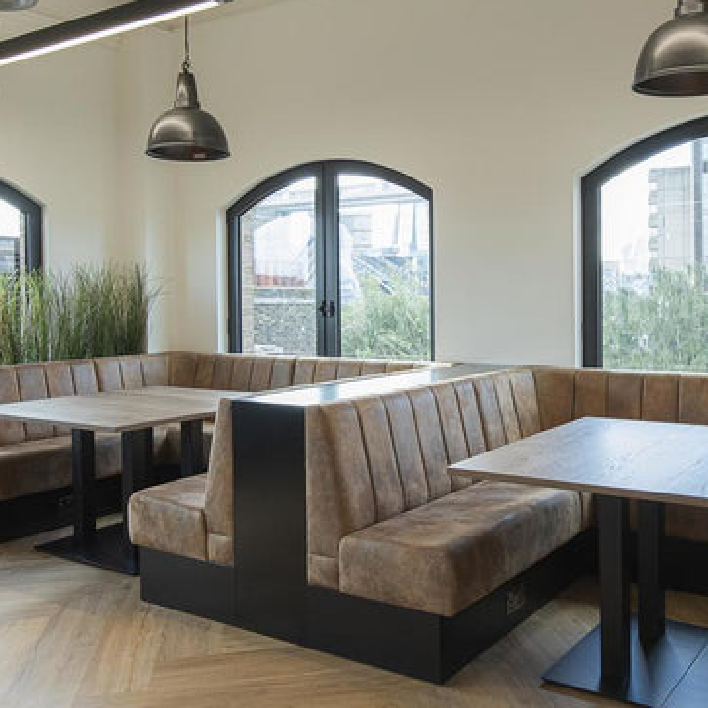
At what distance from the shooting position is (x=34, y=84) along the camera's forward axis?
6.07 m

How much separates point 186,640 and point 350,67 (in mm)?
3824

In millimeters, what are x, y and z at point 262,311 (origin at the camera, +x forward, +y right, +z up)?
(6410, -689, 330)

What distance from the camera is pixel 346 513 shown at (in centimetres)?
315

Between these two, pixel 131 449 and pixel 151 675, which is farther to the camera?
pixel 131 449

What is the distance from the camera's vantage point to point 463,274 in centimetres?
520

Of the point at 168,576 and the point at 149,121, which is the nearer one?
the point at 168,576

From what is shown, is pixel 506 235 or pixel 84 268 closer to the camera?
pixel 506 235

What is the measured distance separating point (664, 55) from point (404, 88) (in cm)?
284

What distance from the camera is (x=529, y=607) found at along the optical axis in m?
3.53

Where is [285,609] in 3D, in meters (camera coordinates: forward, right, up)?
(3.35, -0.26, -0.99)

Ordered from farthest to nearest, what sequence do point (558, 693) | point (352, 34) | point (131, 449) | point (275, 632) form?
point (352, 34) > point (131, 449) > point (275, 632) > point (558, 693)

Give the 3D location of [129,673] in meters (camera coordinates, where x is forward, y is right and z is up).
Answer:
(3.14, -0.80, -1.14)

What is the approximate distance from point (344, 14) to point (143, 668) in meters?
4.27

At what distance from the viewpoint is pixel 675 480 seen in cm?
245

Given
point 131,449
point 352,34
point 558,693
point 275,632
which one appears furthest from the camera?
point 352,34

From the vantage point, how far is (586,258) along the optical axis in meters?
4.85

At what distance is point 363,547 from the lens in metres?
3.06

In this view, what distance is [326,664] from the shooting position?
10.4ft

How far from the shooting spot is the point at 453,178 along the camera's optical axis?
5.19m

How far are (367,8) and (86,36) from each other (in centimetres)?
186

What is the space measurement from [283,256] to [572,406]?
267 cm

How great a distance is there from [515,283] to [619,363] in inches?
30.2
